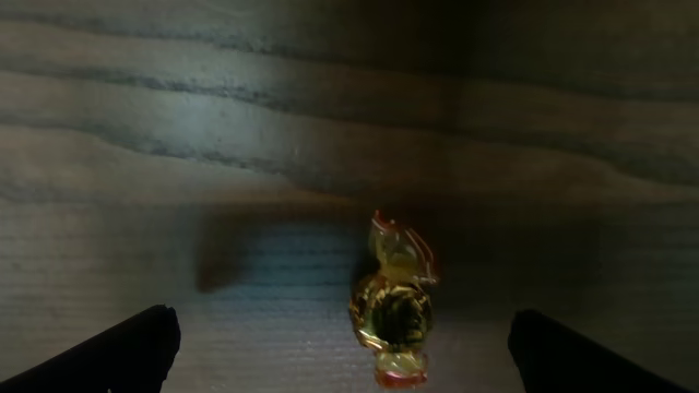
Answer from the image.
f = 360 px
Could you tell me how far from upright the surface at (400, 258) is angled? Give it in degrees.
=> 71°
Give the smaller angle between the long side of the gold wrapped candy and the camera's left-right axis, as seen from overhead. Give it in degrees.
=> 90°
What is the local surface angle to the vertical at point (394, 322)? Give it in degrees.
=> 79°
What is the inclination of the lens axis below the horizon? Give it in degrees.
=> 72°
